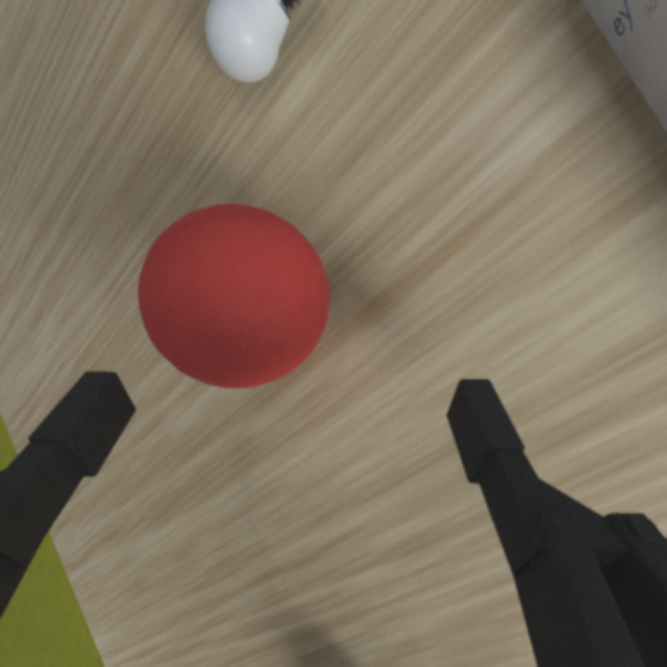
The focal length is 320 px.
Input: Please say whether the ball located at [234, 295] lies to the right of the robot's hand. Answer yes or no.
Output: no
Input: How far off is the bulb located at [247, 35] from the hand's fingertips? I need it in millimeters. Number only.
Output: 140
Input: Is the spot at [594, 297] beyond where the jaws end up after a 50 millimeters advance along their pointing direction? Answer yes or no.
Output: no
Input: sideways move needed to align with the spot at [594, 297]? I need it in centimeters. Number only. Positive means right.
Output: +9.8
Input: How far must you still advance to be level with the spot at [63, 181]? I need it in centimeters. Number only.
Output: 17.1
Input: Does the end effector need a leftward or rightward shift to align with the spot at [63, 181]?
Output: left
